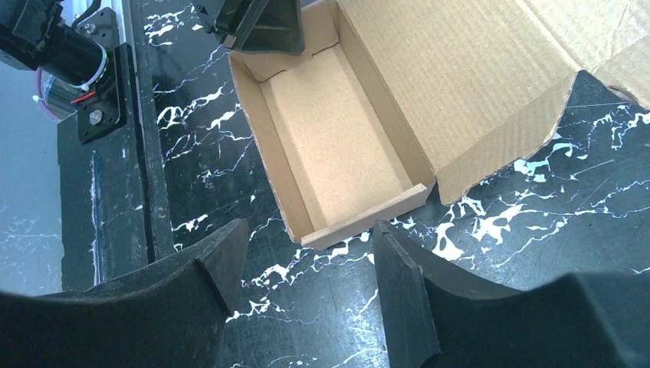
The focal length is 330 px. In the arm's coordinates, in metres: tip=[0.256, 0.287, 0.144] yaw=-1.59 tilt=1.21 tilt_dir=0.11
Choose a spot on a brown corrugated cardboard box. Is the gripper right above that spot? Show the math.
Brown corrugated cardboard box: pixel (337, 146)
Where the gripper would land: (367, 255)
Error right in the picture ≈ -0.020 m
Error up in the picture ≈ 0.096 m
Picture right, in the arm's axes = (cos(yaw), sin(yaw)) = (cos(-1.59), sin(-1.59)) = (-0.019, -1.000)
Picture up, in the arm's axes = (-sin(yaw), cos(yaw)) = (1.000, -0.019)
Move = error right * picture right + error up * picture up = -0.020 * (-0.019, -1.000) + 0.096 * (1.000, -0.019) = (0.096, 0.018) m
Target = tip + move = (0.256, 0.287) + (0.096, 0.018) = (0.352, 0.305) m
Length of the move = sqrt(0.096^2 + 0.018^2) = 0.098 m
Lined up (within 0.02 m)? 0.098 >= 0.02, so no
